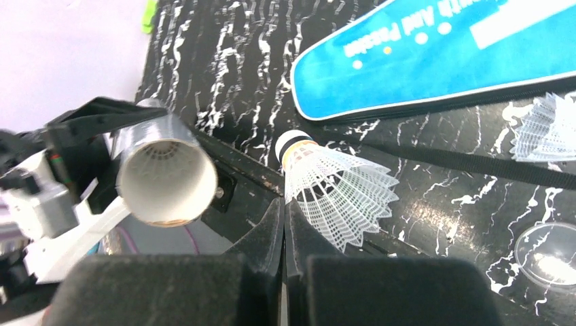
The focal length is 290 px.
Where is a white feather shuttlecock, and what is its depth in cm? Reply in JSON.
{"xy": [543, 142], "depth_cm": 28.1}
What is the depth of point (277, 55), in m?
0.452
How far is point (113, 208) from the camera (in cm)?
44.8
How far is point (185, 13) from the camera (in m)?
0.567
